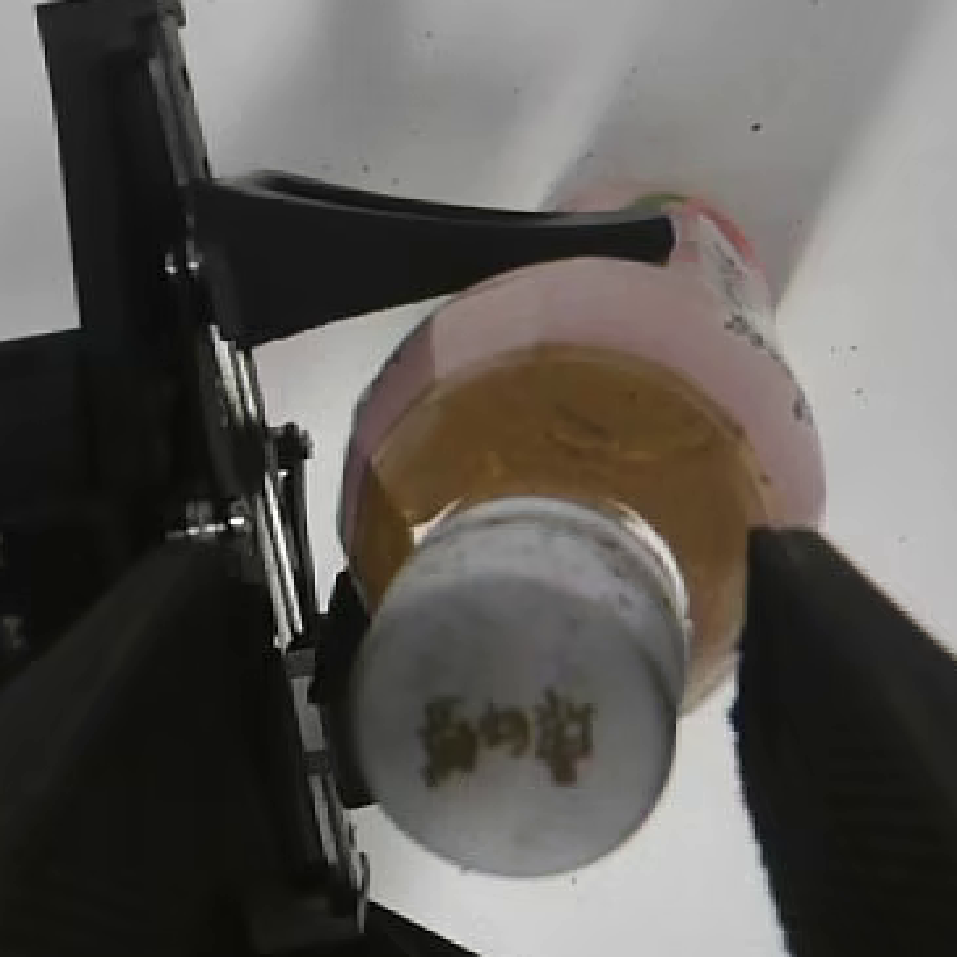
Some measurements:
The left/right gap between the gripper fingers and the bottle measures 0.9 centimeters to the right.
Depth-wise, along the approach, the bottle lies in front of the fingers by 1.9 centimeters.
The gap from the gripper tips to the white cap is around 2.0 centimeters.
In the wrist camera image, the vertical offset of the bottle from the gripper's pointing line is 0.9 centimeters up.
